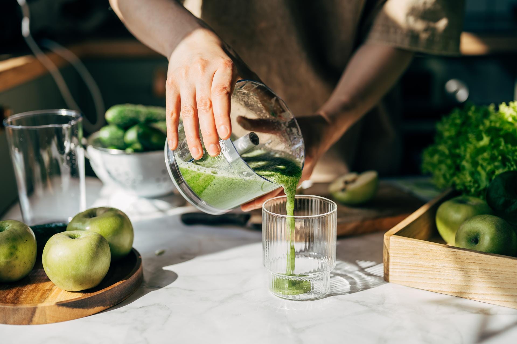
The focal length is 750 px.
Let me know whether the green apple at pixel [76, 259] exceeds 100 mm in width. (yes/no)

no

Let me know whether the blender jar exceeds 72 mm in width. (yes/no)

yes

Let me know whether the ribbed drinking glass exceeds 40 mm in width. (yes/no)

yes

Let me know whether the cucumber at pixel [133, 115] exceeds 10 mm in width. (yes/no)

yes

What depth does the camera see the green apple at pixel [76, 259] at in millimeters? Tell me briefly.

Looks like 804 mm.

Range to the ribbed drinking glass in millimeters? Tell me briefly.

Looks like 839 mm.

